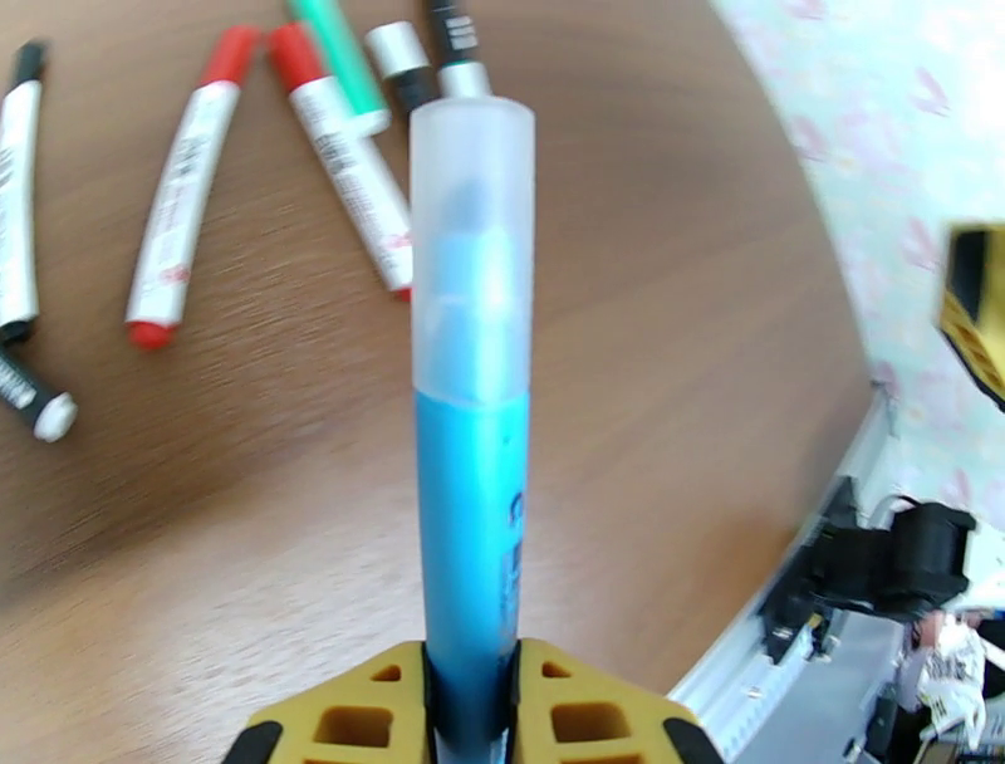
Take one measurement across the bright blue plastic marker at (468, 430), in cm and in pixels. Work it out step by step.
True span ≈ 1.3 cm
Edges: (417, 430), (526, 430)
Apparent span = 526 - 417 = 109 px
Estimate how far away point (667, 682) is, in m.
0.264
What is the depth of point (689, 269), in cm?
30.3
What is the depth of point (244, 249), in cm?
18.1
